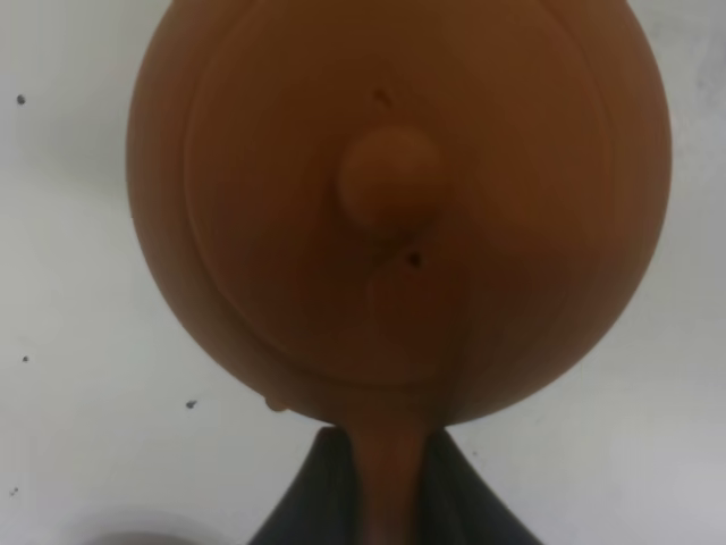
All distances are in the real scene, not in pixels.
Between the spot at [694, 107] and the spot at [714, 26], the distance is 0.022 meters.
Between the spot at [219, 464] and the spot at [175, 508], the distance is 0.035 meters.
Between the spot at [687, 89] and the spot at [673, 332], the distance is 0.081 meters.
The spot at [673, 332] is at a depth of 0.233 meters.
The distance from the camera to the spot at [219, 464] is 0.289 meters.
Of the two, the spot at [175, 508] and the spot at [687, 89], the farther is the spot at [175, 508].
The camera sees the spot at [714, 26] at a depth of 0.193 meters.
The distance from the camera to the spot at [717, 125] is 0.203 meters.
